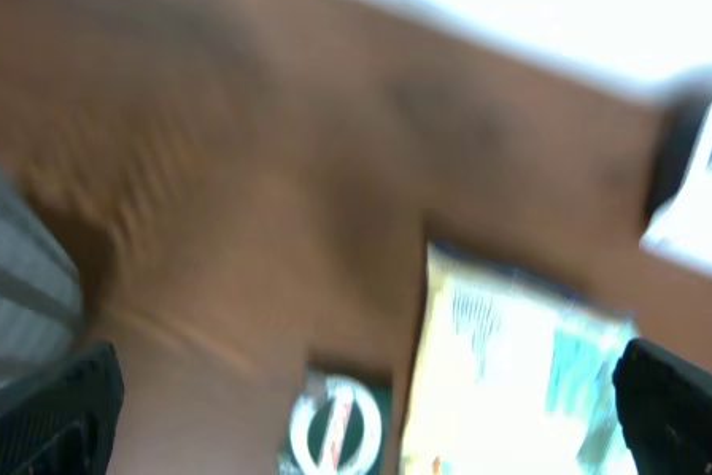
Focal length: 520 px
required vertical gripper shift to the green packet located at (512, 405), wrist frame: Down 9 inches
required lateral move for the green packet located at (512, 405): Right
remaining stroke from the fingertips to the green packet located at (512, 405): 8 inches
